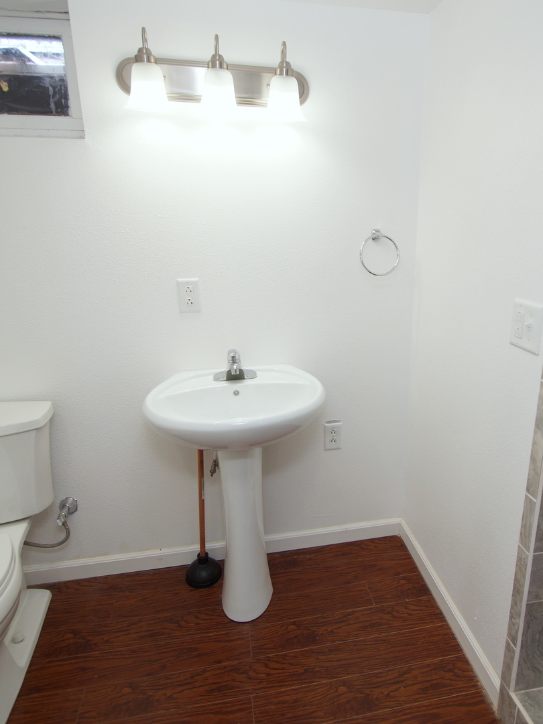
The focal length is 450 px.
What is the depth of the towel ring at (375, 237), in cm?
174.0
